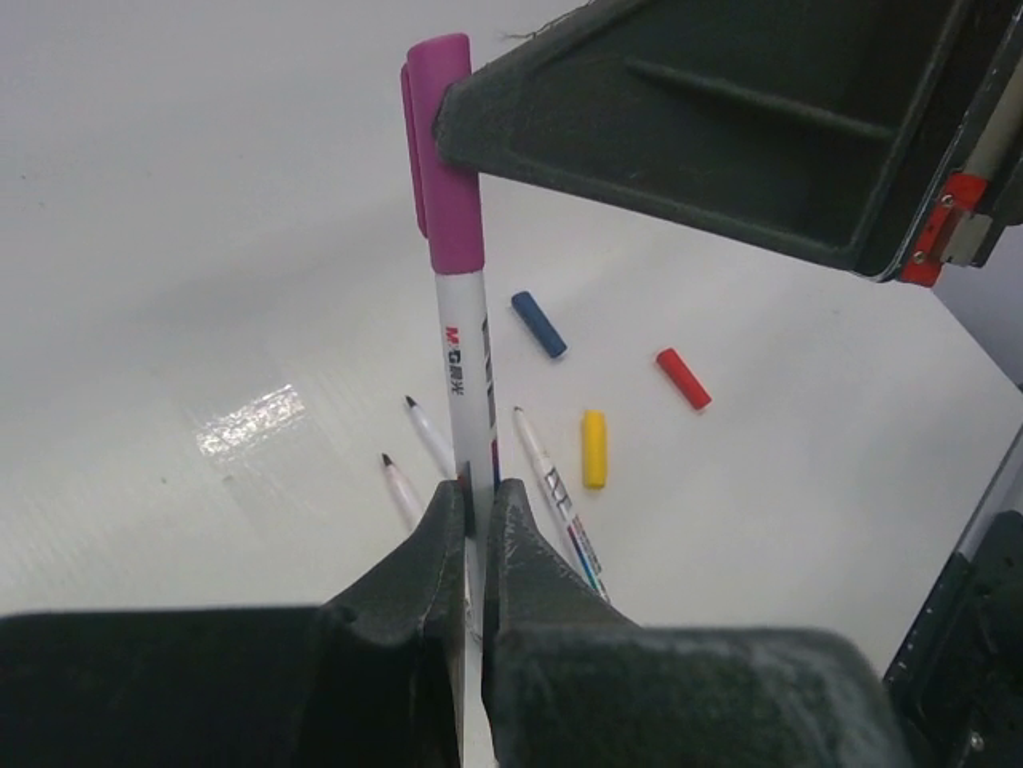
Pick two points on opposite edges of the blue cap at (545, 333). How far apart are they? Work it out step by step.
Real span ~ 4.4 cm
Edge pixels: (517, 294), (562, 357)
Span in pixels = sqrt((562 - 517)**2 + (357 - 294)**2) = 77 px
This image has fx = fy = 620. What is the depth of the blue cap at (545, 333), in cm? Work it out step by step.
Depth = focal length * real span / span in pixels = 620 * 4.4 / 77 = 35.4 cm
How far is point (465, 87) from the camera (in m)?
0.107
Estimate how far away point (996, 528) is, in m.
0.433
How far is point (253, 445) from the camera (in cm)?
27.1
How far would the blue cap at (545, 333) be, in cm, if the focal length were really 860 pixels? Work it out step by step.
Depth = focal length * real span / span in pixels = 860 * 4.4 / 77 = 49.1 cm
